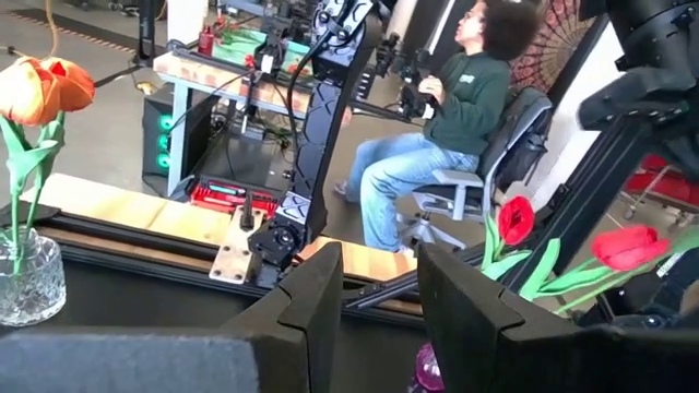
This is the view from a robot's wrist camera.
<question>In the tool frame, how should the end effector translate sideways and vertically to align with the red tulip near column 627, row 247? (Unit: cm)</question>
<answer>Right: 21.3 cm / down: 7.8 cm</answer>
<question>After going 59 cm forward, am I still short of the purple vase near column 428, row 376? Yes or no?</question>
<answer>No</answer>
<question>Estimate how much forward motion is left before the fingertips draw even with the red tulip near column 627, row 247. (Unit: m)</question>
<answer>Around 0.159 m</answer>
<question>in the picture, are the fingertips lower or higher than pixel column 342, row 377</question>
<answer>Higher</answer>
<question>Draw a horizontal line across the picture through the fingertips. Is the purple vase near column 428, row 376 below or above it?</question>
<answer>Below</answer>
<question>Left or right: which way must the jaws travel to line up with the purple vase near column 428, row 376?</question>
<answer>Right</answer>
